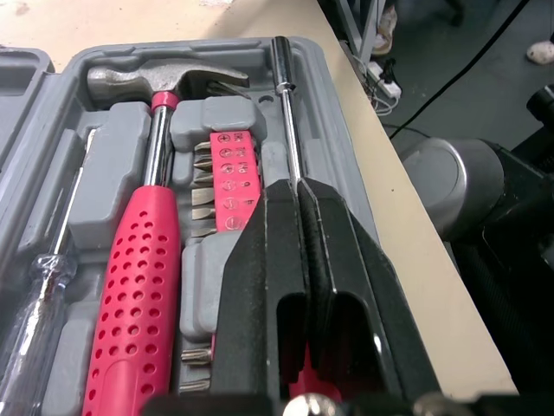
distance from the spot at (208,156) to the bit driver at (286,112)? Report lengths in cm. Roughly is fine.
Measured in 3D, the distance from the spot at (208,156) to the bit driver at (286,112) is 4 centimeters.

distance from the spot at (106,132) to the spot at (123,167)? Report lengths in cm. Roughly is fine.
Measured in 3D, the distance from the spot at (106,132) to the spot at (123,167) is 2 centimeters.

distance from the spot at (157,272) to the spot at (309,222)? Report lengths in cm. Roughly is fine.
Measured in 3D, the distance from the spot at (157,272) to the spot at (309,222) is 5 centimeters.

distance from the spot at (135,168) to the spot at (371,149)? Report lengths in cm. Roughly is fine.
Measured in 3D, the distance from the spot at (135,168) to the spot at (371,149) is 11 centimeters.

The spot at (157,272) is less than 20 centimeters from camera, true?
yes

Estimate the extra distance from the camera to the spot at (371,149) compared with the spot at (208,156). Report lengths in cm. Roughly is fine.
The spot at (371,149) sits deeper in the scene than the spot at (208,156), by 4 centimeters.

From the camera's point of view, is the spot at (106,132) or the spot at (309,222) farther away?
Of the pair the spot at (309,222) and the spot at (106,132), the one farther out is the spot at (106,132).

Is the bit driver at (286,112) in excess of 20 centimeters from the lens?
no

